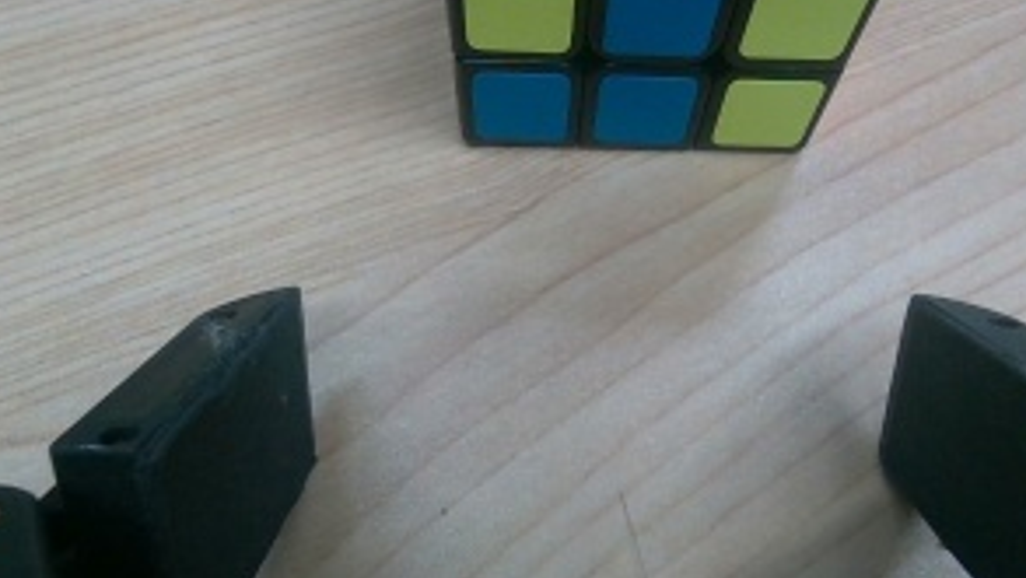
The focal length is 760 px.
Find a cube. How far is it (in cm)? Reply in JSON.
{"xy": [660, 8], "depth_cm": 9.8}
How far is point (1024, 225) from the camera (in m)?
0.118
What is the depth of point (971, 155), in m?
0.125
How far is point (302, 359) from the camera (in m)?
0.088
